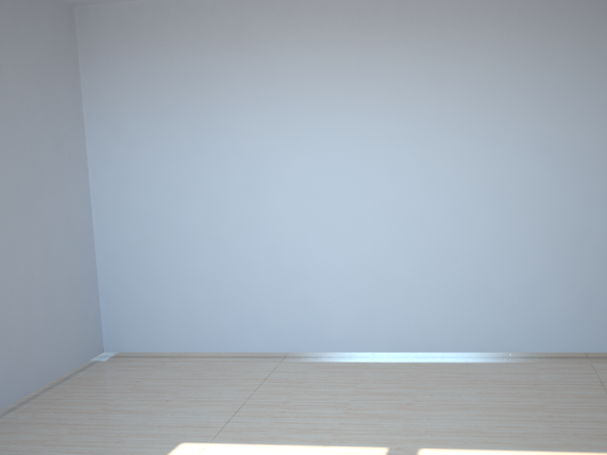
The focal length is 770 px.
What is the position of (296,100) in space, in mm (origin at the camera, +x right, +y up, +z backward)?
(-50, 992, -6075)

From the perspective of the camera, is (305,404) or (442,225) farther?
(442,225)

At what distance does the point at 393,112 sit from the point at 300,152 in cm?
79

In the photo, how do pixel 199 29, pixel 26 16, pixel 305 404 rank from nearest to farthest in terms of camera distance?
pixel 305 404 < pixel 26 16 < pixel 199 29

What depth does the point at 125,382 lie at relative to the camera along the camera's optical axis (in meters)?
5.82

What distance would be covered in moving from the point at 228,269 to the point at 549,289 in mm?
2551

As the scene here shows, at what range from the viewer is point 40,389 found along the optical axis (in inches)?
223

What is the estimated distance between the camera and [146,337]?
655 cm

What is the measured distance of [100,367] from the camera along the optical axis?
6.32 m

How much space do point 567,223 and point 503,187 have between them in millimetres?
546

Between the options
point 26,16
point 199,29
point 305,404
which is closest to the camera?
point 305,404

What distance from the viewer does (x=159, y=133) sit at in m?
6.34

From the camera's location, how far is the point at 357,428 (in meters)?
4.56

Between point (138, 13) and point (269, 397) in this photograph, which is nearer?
point (269, 397)

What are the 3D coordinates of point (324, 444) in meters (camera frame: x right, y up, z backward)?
(0.12, -1.24, -4.34)

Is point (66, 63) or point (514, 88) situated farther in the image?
point (66, 63)

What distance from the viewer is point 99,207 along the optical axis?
6.52 m

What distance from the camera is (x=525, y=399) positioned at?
193 inches

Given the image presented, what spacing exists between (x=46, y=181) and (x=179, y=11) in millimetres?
1704

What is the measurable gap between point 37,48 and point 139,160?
3.79 ft

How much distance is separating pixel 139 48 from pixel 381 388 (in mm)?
3328

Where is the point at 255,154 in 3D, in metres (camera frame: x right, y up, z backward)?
(-0.38, 0.58, -6.19)

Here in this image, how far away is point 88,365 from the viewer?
6.38 meters
